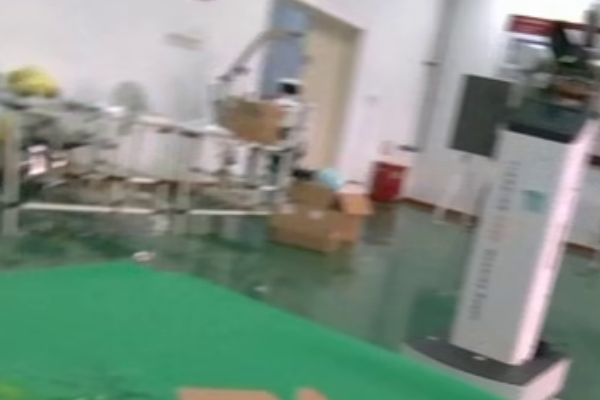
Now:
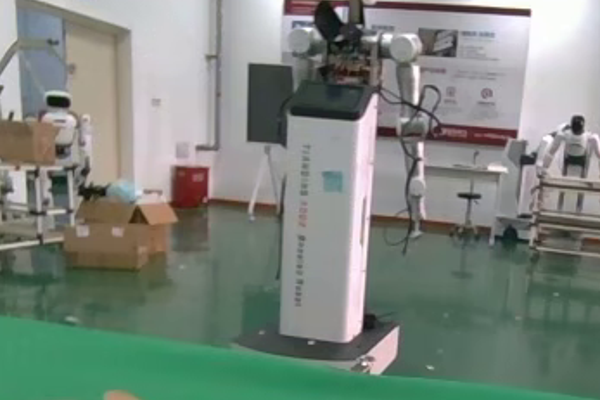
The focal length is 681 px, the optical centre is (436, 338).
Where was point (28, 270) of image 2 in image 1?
[234, 237]
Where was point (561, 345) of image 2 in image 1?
out of view
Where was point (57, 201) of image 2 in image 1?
[271, 178]
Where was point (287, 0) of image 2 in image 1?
[513, 18]
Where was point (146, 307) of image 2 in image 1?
[326, 290]
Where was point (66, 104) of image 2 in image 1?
[294, 92]
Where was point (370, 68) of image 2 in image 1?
[592, 93]
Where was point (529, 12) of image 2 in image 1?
out of view
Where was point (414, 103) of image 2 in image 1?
out of view
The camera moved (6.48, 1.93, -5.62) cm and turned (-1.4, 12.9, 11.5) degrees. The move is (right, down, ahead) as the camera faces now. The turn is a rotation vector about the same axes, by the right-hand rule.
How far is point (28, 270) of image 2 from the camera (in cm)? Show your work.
Same point in image 1: (234, 237)
Lens distortion: small
Corrected for the turn = (234, 237) rotated by (1.4, -12.9, -11.5) degrees = (31, 272)
Parallax in x = 31 - 28 = 3 px, too small to triangulate
Estimated depth ≈ 445.5 cm
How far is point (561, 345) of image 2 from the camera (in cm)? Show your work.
Same point in image 1: out of view, so can't triangulate
Estimated depth ≈ 377.6 cm
